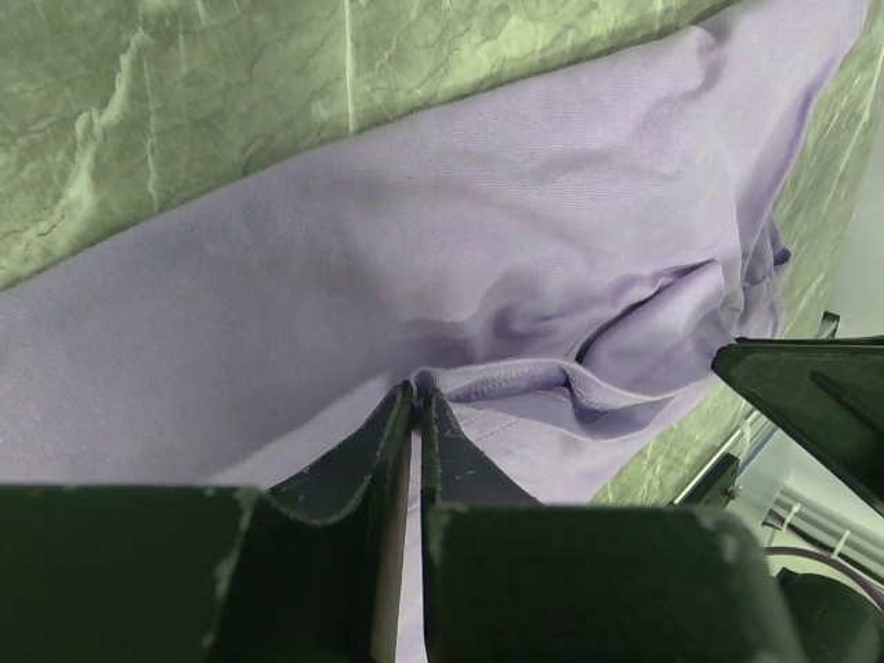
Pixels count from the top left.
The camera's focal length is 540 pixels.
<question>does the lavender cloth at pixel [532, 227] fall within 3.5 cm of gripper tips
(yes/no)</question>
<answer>No</answer>
